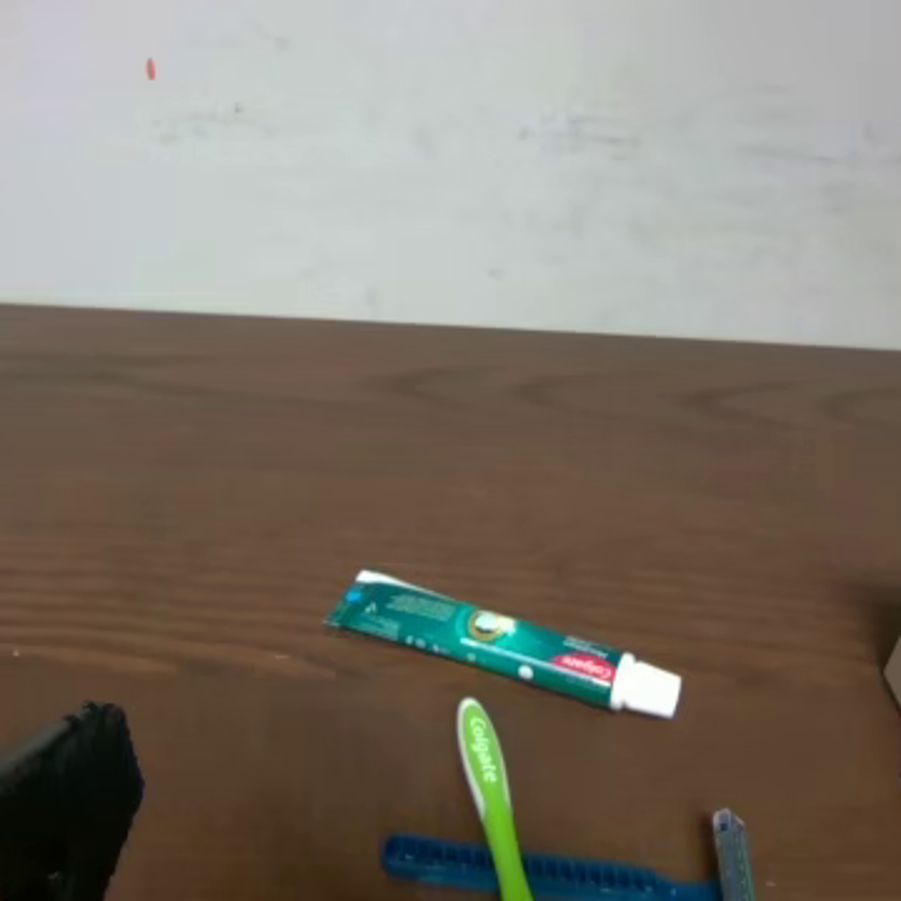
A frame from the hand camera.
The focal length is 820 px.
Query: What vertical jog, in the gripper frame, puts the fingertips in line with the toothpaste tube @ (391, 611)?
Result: The gripper's vertical error to the toothpaste tube @ (391, 611), expressed in its own frame, is 0.133 m down.
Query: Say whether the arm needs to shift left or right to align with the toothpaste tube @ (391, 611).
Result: The side of the gripper that the toothpaste tube @ (391, 611) is on is the left.
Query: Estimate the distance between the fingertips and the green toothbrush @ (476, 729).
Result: The green toothbrush @ (476, 729) is located 0.195 m from the end effector's fingertips.
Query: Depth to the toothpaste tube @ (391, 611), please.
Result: The distance from the camera to the toothpaste tube @ (391, 611) comes out to 0.334 m.
